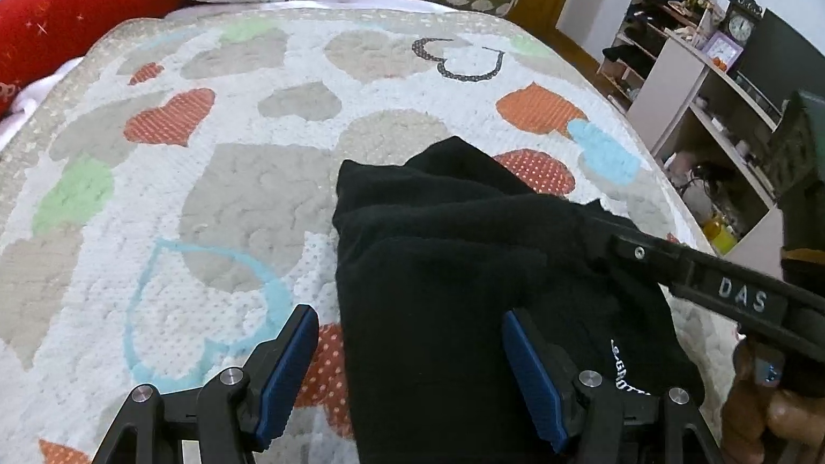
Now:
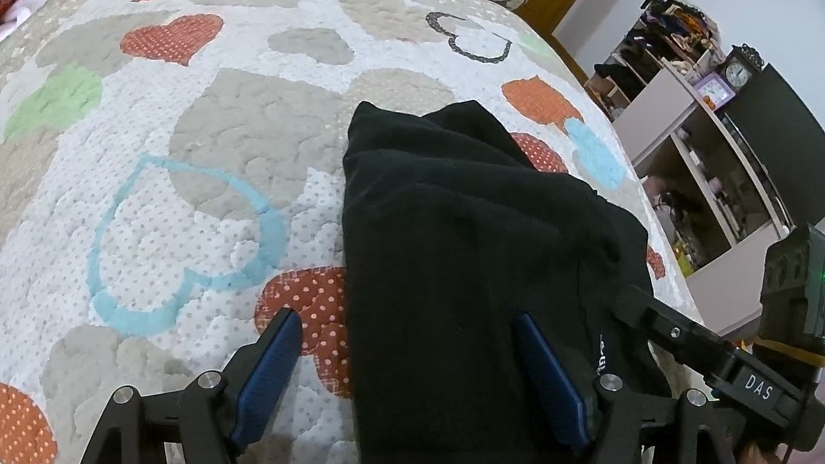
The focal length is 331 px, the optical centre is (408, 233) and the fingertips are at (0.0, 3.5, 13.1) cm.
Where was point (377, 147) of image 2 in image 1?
[356, 206]
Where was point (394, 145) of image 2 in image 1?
[373, 200]
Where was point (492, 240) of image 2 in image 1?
[471, 278]
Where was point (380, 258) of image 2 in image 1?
[364, 318]
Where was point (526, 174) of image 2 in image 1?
[505, 204]
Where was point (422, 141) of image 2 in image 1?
[398, 192]
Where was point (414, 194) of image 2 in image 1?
[386, 250]
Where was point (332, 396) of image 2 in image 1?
[342, 440]
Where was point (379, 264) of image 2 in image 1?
[363, 323]
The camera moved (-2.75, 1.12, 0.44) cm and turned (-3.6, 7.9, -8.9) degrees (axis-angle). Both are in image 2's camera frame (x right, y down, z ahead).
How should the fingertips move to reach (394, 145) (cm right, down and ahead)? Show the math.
Match in image 1: (373, 200)
Lens distortion: small
With the camera's turn undone = (373, 200) rotated by (3.6, -7.9, 8.9) degrees = (333, 169)
Disparity in x = 333 - 394 = -61 px
Pixels from centre = 333 - 408 = -75 px
Depth = (focal length × move right - pixels from centre × move ahead) / disparity = (331 × (-2.75) - (-75) × 0.44) / (-61) = (-910.25 - (-33)) / (-61) = -877.25 / (-61) = 14.4 cm
Right of the camera = (x - centre x) × depth / focal length = (394 - 408) × 14.4 / 331 = -0.6 cm
Down from the camera = (y - centre y) × depth / focal length = (145 - 233) × 14.4 / 331 = -3.8 cm
Offset = (right, down, depth) - fingertips = (-0.6, -3.8, 14.4) - (0.0, 3.5, 13.1) = (-0.6, -7.3, 1.3) cm
Between the fingers? no
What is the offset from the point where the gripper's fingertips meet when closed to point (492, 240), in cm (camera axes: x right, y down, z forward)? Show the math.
Match in image 1: (471, 278)
Lens distortion: small
With the camera's turn undone = (471, 278) rotated by (3.6, -7.9, 8.9) degrees = (419, 262)
Disparity in x = 419 - 492 = -73 px
Pixels from centre = 419 - 408 = 11 px
Depth = (focal length × move right - pixels from centre × move ahead) / disparity = (331 × (-2.75) - 11 × 0.44) / (-73) = (-910.25 - 4.84) / (-73) = -915.09 / (-73) = 12.5 cm
Right of the camera = (x - centre x) × depth / focal length = (492 - 408) × 12.5 / 331 = 3.2 cm
Down from the camera = (y - centre y) × depth / focal length = (240 - 233) × 12.5 / 331 = 0.3 cm
Offset = (right, down, depth) - fingertips = (3.2, 0.3, 12.5) - (0.0, 3.5, 13.1) = (3.2, -3.2, -0.6) cm
Between the fingers? no
